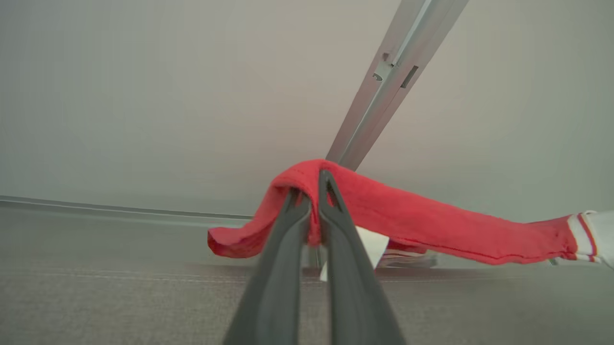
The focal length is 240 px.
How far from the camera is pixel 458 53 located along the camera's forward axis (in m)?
0.31

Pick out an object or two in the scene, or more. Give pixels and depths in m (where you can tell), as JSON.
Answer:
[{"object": "slanting metal rail", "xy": [383, 90], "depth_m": 0.345}, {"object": "garment", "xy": [413, 216]}]

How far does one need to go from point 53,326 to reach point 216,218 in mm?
368

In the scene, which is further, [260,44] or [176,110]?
[176,110]

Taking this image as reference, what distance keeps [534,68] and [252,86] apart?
414mm

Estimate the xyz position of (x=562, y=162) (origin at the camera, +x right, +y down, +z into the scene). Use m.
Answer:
(0.556, -0.006, 0.481)

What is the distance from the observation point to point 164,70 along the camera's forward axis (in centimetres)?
30.0

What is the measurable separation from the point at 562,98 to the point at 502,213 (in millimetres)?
360

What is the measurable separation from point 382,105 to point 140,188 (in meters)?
0.48

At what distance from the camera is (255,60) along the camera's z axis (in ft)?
0.98

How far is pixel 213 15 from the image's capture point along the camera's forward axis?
26.1 centimetres

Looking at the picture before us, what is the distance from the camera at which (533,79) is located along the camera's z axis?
1.122 ft

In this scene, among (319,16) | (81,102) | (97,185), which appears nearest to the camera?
(319,16)

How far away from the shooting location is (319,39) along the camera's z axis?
11.30 inches

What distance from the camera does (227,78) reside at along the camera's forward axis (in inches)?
12.35

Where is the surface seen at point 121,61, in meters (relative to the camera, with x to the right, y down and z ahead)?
(-0.233, -0.131, 0.287)

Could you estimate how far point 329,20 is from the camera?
27.3 cm

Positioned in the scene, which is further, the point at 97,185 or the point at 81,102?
the point at 97,185
